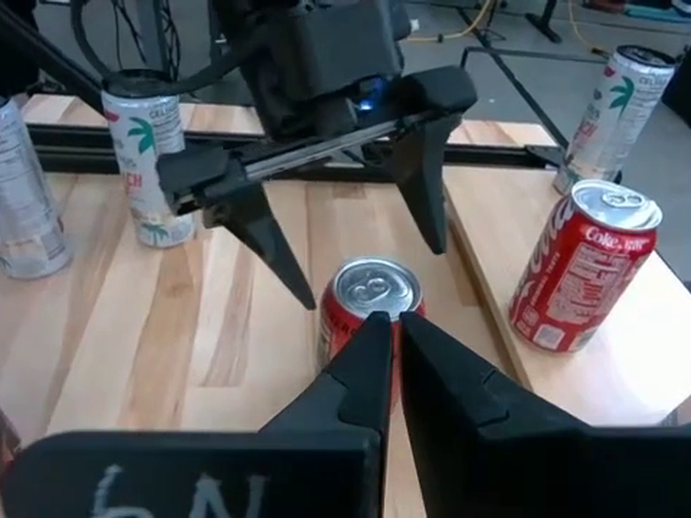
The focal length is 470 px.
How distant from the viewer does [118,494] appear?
0.116ft

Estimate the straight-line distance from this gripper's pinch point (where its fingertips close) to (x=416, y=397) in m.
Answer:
0.025

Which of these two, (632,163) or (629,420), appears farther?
(632,163)

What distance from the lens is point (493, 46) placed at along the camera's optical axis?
352.8cm

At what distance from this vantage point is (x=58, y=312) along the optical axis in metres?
0.394

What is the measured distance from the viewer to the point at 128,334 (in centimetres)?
38.6

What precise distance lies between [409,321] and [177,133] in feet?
1.183

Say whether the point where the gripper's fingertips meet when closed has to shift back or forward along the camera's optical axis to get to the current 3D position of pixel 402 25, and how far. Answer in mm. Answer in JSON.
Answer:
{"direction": "forward", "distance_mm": 107}

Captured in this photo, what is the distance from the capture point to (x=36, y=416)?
0.329 meters

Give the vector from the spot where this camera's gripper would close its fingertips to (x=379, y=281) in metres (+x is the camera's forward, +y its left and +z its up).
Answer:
(0.177, -0.007, 0.004)

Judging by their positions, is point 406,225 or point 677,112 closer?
point 406,225

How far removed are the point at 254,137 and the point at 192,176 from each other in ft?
1.347

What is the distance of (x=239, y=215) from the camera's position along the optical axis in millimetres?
231

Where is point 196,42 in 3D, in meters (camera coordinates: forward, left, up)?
(2.544, 0.805, 1.174)

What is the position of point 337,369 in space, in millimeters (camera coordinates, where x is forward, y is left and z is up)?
(76, 1, -18)

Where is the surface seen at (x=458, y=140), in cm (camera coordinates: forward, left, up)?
(68.5, -16.7, 17.5)

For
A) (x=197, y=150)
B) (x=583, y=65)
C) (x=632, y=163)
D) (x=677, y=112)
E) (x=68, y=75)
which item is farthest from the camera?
(x=583, y=65)

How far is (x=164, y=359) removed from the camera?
37.3 cm

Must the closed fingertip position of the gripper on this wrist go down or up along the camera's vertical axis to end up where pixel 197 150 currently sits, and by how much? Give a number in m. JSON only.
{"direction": "up", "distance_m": 0.069}

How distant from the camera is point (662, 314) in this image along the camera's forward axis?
0.399 meters

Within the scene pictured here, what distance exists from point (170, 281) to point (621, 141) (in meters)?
0.456

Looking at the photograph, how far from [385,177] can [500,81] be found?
290.9cm

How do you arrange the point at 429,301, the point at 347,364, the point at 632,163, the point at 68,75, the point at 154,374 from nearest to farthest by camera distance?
the point at 347,364, the point at 154,374, the point at 429,301, the point at 68,75, the point at 632,163

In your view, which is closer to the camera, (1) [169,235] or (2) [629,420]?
(2) [629,420]

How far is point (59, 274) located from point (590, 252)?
43.3cm

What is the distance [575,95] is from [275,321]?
3241 millimetres

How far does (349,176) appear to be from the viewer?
22.65 inches
